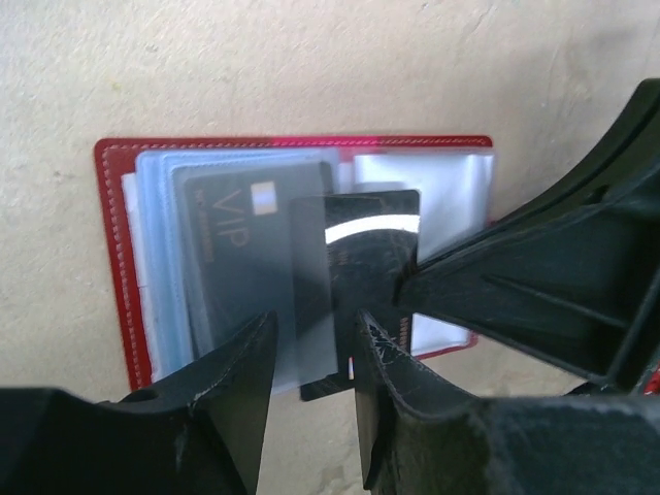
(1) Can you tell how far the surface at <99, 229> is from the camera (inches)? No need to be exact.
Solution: 5
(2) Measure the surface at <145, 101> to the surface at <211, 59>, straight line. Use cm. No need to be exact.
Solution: 3
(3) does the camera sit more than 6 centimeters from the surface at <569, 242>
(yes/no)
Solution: yes
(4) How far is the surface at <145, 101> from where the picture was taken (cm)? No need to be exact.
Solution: 13
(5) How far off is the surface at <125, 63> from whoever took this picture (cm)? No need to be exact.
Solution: 13
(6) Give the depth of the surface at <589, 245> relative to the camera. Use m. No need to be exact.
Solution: 0.14
